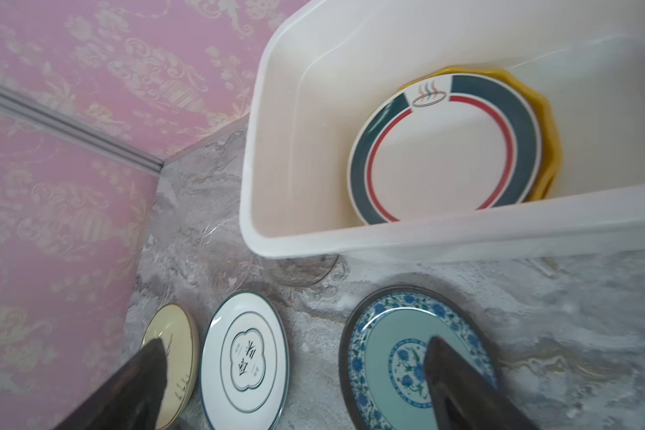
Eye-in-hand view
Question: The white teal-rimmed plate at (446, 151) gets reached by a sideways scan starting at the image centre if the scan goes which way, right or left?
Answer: Right

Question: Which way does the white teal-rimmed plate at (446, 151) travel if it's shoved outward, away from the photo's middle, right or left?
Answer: Right

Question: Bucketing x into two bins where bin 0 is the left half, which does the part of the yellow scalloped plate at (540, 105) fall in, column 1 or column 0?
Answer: Column 1

